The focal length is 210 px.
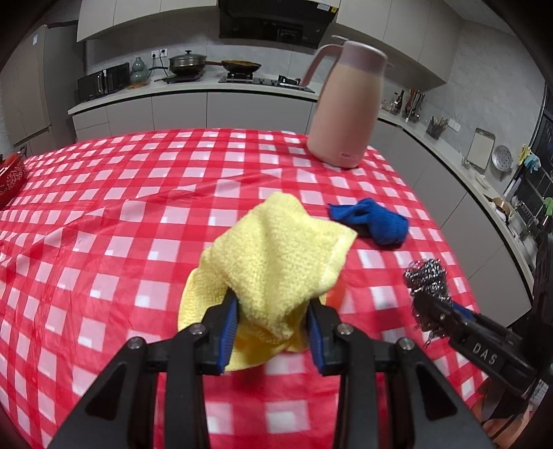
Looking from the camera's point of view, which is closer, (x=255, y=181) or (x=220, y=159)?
(x=255, y=181)

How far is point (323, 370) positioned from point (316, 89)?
1.892 metres

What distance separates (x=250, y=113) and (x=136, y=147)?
122.2 centimetres

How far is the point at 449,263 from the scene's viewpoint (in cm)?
27.0

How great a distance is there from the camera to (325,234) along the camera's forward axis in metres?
0.097

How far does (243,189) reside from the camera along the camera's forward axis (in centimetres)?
30.5

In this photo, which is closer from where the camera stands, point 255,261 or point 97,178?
point 255,261

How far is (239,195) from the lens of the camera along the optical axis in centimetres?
29.4

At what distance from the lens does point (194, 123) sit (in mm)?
1364

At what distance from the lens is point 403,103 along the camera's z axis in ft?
5.458

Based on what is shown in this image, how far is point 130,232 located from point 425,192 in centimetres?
178.5

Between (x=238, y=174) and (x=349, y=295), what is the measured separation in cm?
24.4

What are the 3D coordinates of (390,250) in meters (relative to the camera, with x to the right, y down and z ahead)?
(0.173, 0.021, 0.267)

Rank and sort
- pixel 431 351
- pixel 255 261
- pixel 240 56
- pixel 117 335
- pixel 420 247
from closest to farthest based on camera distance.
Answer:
pixel 255 261, pixel 117 335, pixel 431 351, pixel 420 247, pixel 240 56

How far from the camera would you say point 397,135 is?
1.496 m

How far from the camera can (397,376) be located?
0.052 m

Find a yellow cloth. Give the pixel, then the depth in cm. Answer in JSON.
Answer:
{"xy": [277, 263], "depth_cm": 9.5}

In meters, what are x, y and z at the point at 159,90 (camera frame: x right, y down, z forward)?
(-0.805, -1.070, 1.123)
